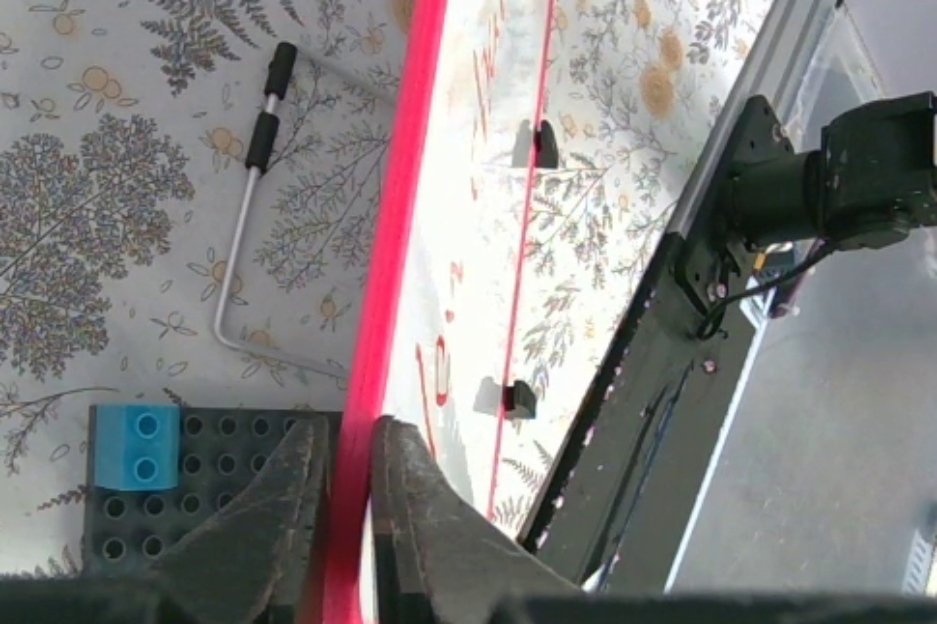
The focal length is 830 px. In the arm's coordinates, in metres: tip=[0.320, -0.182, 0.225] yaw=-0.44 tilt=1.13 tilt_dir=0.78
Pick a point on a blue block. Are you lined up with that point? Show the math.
Blue block: pixel (136, 429)
Going straight down, the gripper lands at: (38, 444)
Offset right in the picture ≈ 0.028 m
Offset up in the picture ≈ 0.006 m
Picture right, in the arm's axes = (cos(yaw), sin(yaw)) = (cos(-0.44), sin(-0.44)) = (0.905, -0.426)
Picture up, in the arm's axes = (-sin(yaw), cos(yaw)) = (0.426, 0.905)
Move = offset right * picture right + offset up * picture up = 0.028 * (0.905, -0.426) + 0.006 * (0.426, 0.905) = (0.028, -0.006) m
Goal = tip + move = (0.320, -0.182) + (0.028, -0.006) = (0.348, -0.188) m
Distance to move = sqrt(0.028^2 + (-0.006)^2) = 0.029 m
Lined up (within 0.02 m)? 0.029 >= 0.02, so no
